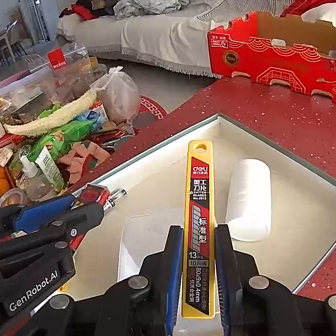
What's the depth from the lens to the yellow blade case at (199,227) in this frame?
0.12 m.
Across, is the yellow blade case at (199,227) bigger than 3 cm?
No.
